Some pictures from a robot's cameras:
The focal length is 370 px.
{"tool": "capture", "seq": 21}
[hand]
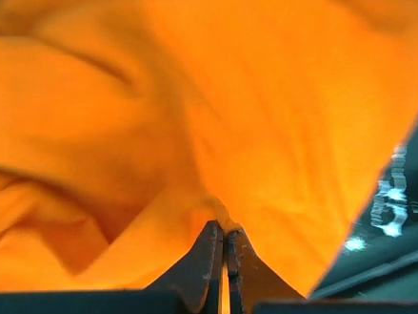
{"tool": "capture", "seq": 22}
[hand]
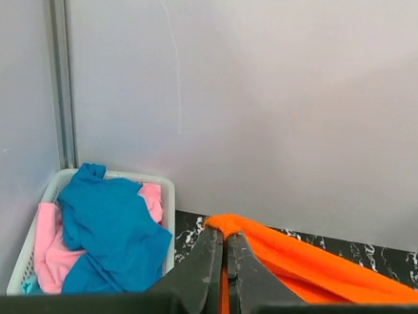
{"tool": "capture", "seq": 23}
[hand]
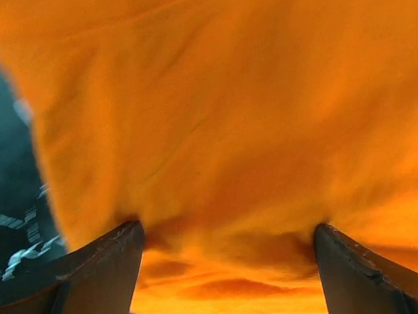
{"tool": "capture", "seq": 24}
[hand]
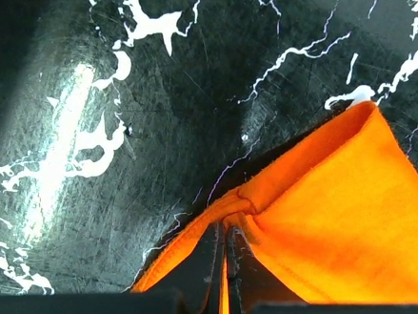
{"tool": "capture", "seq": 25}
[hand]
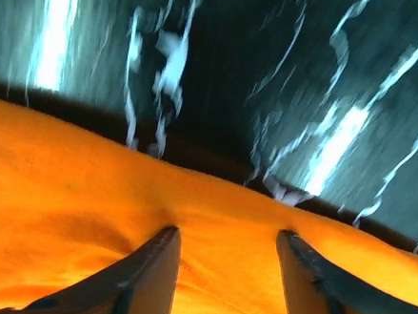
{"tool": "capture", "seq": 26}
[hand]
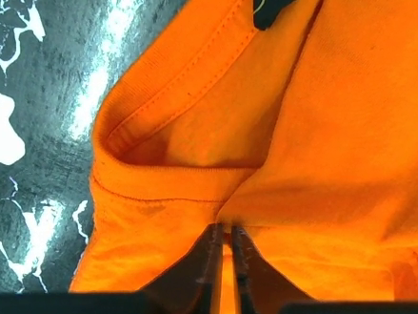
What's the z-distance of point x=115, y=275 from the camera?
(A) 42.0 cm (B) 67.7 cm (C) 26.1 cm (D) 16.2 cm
D
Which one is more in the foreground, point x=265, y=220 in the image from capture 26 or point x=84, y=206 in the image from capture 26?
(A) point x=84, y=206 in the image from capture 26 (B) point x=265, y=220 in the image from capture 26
B
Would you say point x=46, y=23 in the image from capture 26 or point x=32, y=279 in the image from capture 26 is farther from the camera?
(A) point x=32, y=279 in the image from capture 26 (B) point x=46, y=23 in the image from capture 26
A
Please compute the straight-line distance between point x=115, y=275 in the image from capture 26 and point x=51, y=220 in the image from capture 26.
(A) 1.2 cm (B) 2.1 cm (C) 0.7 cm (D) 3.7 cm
D
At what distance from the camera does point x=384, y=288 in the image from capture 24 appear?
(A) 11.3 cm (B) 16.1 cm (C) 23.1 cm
B
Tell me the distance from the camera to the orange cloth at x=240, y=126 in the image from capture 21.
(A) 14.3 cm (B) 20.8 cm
B
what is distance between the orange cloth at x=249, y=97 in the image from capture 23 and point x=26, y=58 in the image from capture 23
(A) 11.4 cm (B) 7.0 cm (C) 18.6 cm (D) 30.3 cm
B
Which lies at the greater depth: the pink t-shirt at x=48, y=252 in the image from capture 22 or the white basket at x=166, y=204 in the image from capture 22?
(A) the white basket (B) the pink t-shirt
A
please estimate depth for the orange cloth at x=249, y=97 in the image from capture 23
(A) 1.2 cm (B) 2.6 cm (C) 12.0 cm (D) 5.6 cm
C
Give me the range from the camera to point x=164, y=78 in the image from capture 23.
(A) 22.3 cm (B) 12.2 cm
B
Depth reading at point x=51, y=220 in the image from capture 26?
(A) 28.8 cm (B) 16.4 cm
B
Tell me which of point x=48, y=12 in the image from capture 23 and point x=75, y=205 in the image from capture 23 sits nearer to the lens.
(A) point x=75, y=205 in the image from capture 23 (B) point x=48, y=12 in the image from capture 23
B
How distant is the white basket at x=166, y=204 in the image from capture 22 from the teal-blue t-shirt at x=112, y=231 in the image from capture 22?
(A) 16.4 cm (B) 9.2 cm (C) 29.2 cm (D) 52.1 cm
A
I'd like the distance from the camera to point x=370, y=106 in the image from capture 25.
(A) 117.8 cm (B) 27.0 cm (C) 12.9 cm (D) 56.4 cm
C
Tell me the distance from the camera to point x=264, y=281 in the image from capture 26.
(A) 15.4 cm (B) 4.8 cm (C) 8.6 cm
C
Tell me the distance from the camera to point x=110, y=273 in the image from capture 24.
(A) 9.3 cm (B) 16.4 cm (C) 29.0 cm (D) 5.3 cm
B
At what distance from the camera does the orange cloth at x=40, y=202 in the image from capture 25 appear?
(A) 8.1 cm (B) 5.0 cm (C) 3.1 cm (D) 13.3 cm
D
